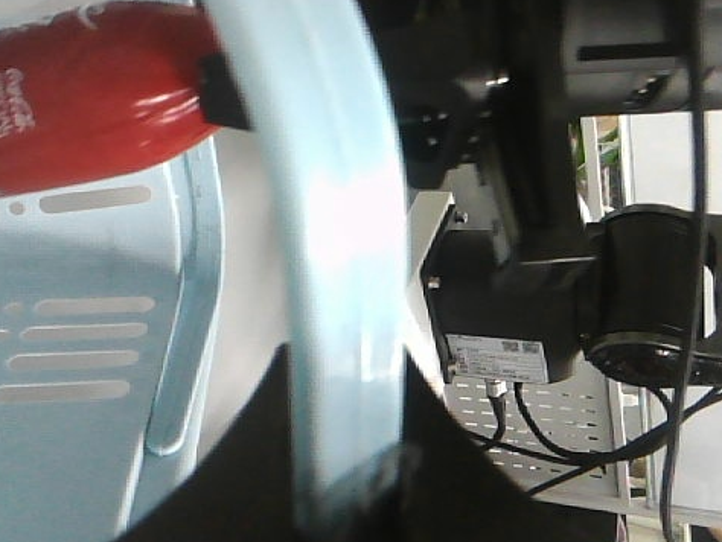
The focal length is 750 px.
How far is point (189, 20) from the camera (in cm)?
18.3
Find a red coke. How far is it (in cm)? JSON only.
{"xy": [40, 116], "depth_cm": 17.5}
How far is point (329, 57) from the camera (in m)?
0.077
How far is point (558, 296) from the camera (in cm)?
43.6
